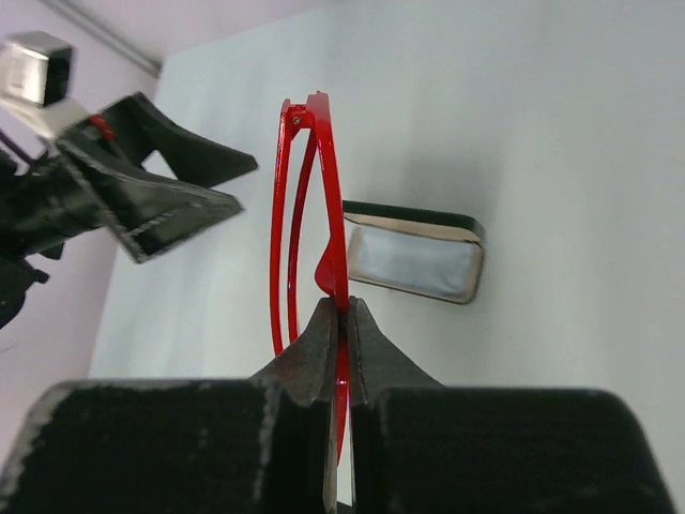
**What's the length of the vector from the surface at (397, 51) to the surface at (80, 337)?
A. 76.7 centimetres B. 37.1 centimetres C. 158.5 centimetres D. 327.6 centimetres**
A

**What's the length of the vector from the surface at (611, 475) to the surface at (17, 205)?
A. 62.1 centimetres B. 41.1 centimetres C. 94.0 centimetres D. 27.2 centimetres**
B

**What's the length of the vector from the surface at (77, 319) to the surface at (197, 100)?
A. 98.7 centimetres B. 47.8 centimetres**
B

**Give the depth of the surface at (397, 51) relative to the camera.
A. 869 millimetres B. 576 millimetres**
B

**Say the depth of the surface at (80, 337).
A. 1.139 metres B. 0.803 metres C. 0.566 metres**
B

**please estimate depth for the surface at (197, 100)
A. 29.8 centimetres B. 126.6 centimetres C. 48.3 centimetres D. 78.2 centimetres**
D

